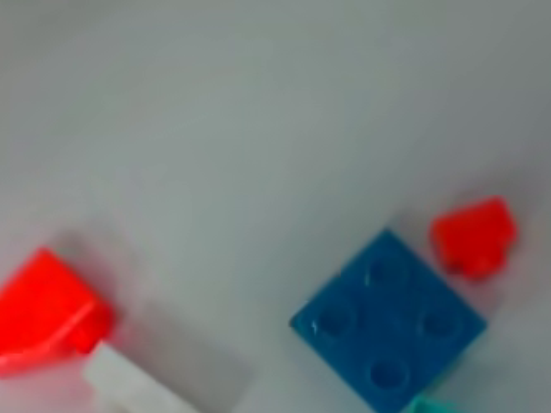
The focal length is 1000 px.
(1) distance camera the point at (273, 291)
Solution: approx. 23.3 cm
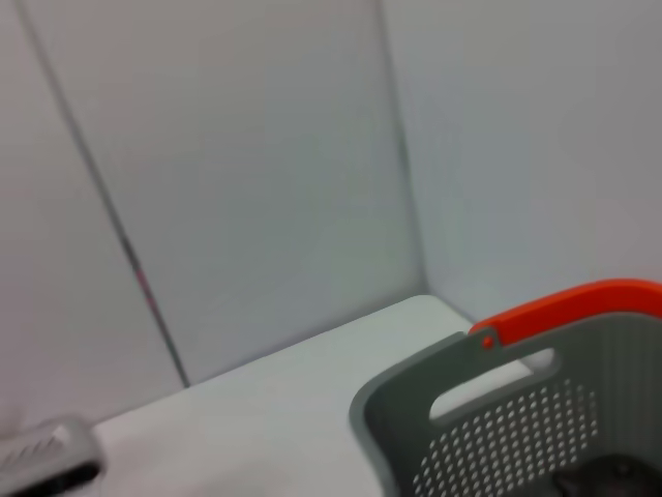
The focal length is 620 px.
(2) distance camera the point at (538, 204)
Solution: approx. 57.3 cm
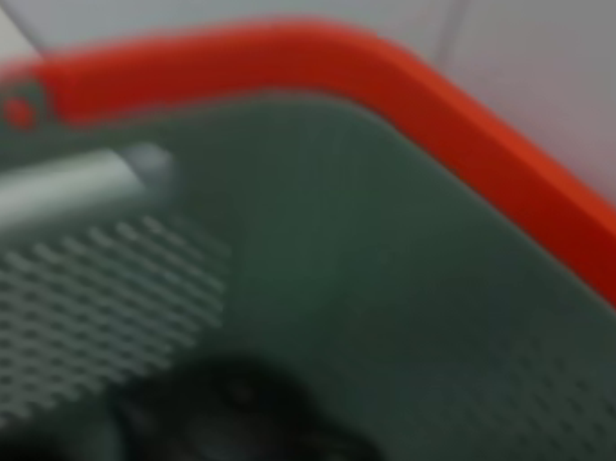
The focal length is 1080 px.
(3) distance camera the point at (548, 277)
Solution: approx. 33.6 cm
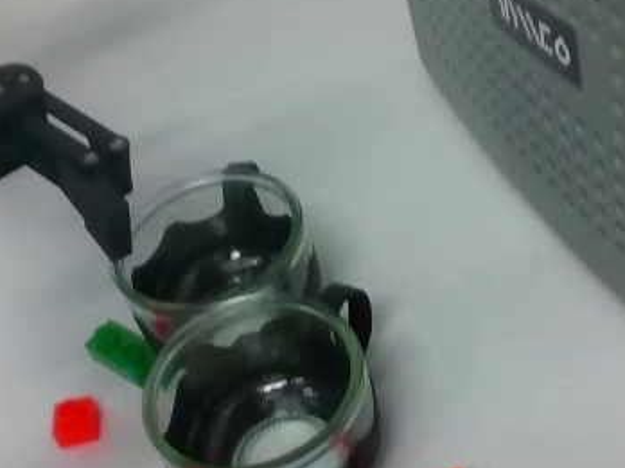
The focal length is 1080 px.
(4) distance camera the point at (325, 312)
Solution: approx. 36.7 cm
